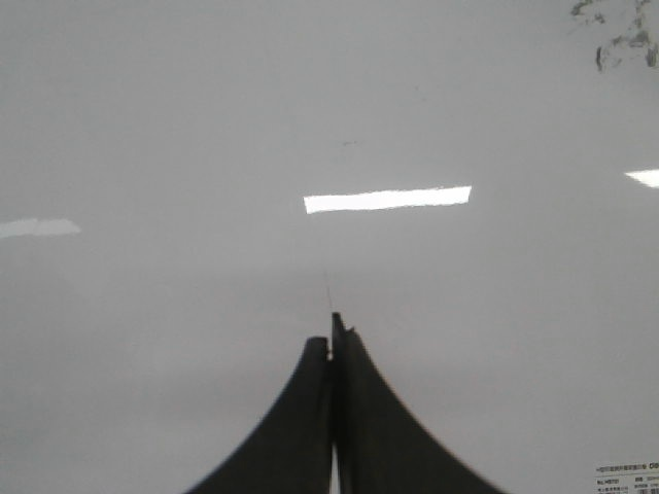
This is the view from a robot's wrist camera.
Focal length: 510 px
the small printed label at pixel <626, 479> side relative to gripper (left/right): right
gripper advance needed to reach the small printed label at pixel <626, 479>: 13.6 centimeters
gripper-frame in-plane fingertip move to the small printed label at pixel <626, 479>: right by 17.4 centimeters and down by 17.1 centimeters
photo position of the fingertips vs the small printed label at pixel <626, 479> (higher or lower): higher
